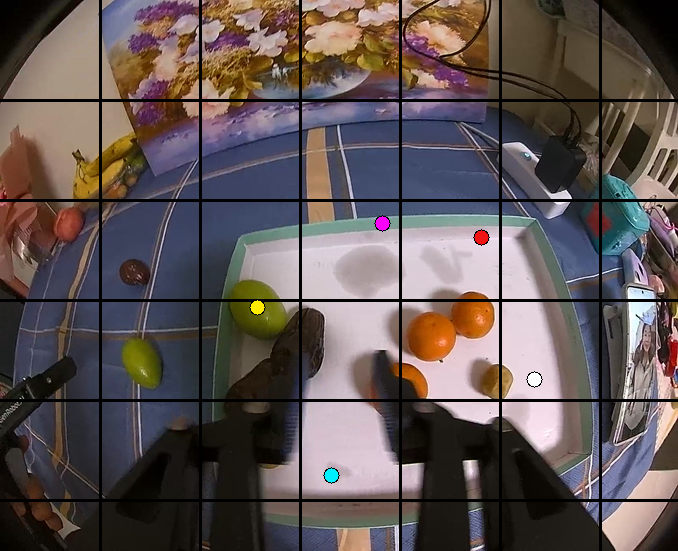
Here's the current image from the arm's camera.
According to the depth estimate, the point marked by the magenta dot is 8 inches from the camera.
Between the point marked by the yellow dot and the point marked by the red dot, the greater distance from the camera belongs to the point marked by the red dot.
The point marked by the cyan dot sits 6 inches from the camera.
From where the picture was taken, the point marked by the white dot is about 6 inches away.
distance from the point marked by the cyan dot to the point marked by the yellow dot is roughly 5 inches
